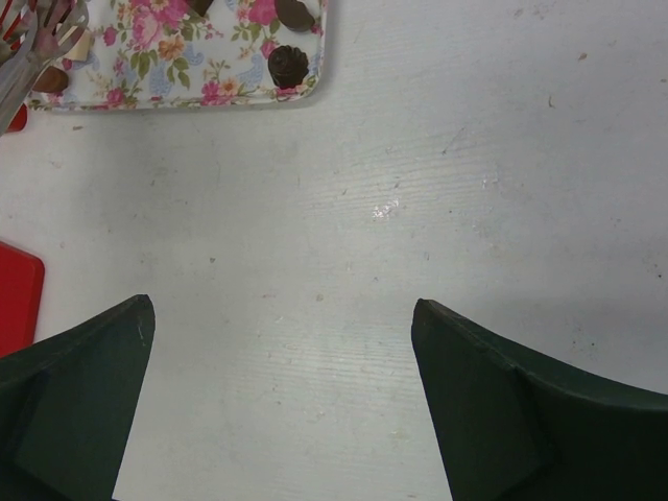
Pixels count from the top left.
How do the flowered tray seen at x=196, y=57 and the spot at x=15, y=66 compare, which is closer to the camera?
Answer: Should be the spot at x=15, y=66.
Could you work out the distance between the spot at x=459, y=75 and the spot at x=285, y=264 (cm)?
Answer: Somewhere around 17 cm.
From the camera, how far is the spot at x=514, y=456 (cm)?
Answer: About 9 cm from the camera.
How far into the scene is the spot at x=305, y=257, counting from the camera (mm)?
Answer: 333 mm, roughly.
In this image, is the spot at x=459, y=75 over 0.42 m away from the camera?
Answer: Nope
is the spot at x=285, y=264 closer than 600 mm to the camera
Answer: Yep
